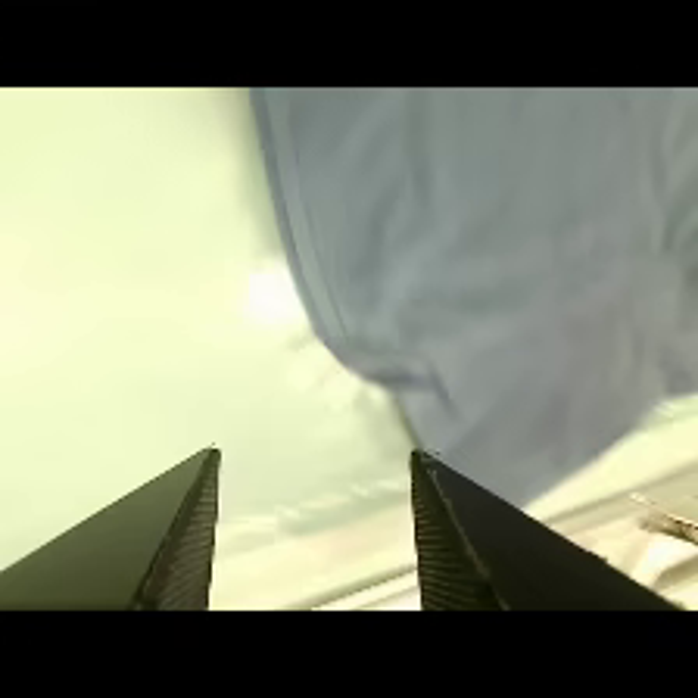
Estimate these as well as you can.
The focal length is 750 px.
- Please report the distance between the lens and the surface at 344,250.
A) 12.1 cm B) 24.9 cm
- B
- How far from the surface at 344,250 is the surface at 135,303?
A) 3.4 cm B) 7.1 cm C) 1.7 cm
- B
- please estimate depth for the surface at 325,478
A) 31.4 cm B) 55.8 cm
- A
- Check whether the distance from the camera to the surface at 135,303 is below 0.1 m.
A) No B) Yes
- A
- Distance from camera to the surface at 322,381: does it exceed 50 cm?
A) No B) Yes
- A
